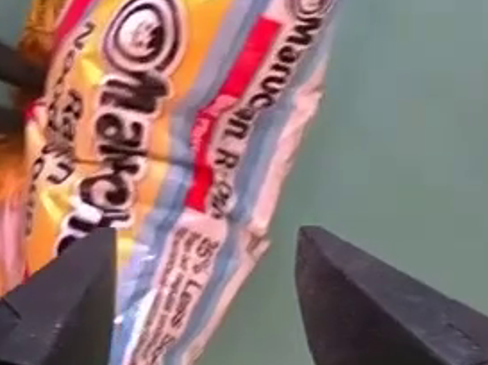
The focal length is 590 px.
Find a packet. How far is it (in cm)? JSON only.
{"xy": [177, 31], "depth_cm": 15.1}
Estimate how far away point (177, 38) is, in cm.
15.1
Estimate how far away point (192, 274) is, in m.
0.157
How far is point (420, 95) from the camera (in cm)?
16.6
